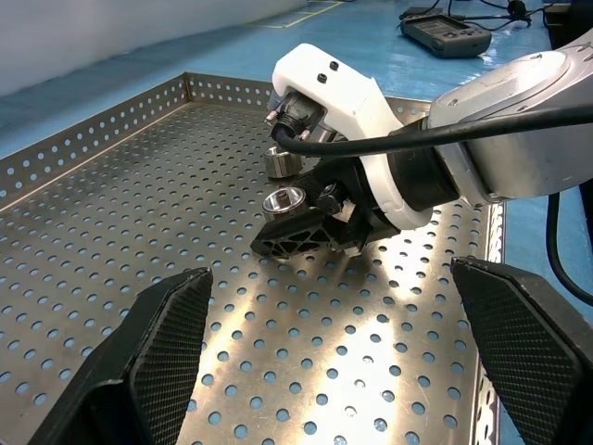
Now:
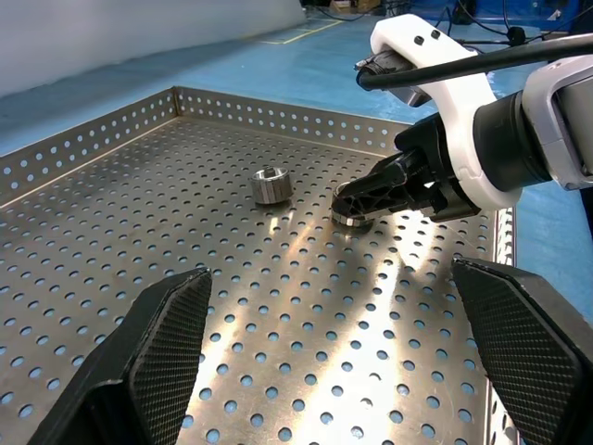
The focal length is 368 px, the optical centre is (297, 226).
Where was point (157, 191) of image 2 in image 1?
[177, 170]
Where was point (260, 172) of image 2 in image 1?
[273, 149]
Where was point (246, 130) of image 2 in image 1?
[255, 112]
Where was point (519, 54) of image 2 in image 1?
moved
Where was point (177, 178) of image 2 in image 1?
[194, 158]
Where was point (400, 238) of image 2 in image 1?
hidden
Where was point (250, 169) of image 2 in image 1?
[262, 147]
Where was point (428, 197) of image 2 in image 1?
moved
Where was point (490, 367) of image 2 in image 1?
on the gripper
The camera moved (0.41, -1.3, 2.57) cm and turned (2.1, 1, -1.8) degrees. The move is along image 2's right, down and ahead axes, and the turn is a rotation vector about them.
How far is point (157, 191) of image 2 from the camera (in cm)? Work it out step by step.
Same point in image 1: (177, 170)
Lens distortion: small
Corrected for the turn = (177, 170) rotated by (-2.1, -1, 1.8) degrees = (172, 180)
Shift in x = 172 - 157 = 15 px
Pixels from centre = 172 - 297 = -125 px
Depth = (focal length · move right - pixels from centre · move ahead) / shift = (368 · 0.41 - (-125) · 2.57) / 15 = (150.88 - (-321.25)) / 15 = 472.13 / 15 = 31.5 cm
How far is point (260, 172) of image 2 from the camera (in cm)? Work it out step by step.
Same point in image 1: (273, 149)
Lens distortion: small
Corrected for the turn = (273, 149) rotated by (-2.1, -1, 1.8) degrees = (269, 162)
Shift in y = 162 - 172 = -10 px
Pixels from centre = 162 - 226 = -64 px
Depth = (focal length · move down - pixels from centre · move ahead) / shift = (368 · (-1.3) - (-64) · 2.57) / (-10) = (-478.4 - (-164.48)) / (-10) = -313.92 / (-10) = 31.4 cm
